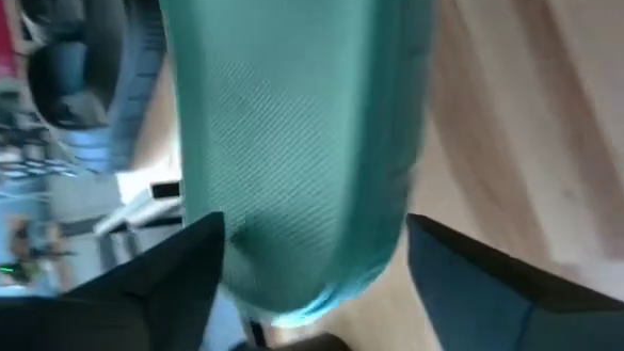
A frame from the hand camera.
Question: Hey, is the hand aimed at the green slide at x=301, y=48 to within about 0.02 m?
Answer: No.

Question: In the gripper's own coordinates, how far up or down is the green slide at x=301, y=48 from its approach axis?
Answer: Up 0.054 m.

